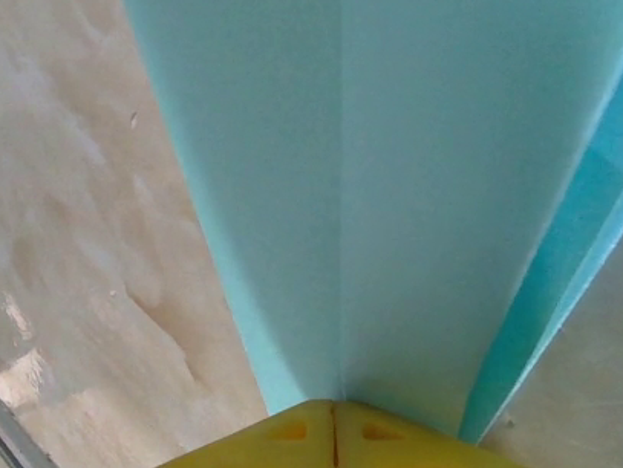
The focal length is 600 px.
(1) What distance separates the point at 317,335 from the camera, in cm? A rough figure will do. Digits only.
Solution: 9
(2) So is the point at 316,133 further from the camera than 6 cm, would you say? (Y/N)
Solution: Y
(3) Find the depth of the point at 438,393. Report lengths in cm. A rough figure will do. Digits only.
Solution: 8
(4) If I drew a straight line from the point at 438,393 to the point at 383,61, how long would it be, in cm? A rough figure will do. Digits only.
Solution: 4
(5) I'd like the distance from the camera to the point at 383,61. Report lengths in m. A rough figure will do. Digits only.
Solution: 0.07
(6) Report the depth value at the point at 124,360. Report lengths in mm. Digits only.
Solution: 137
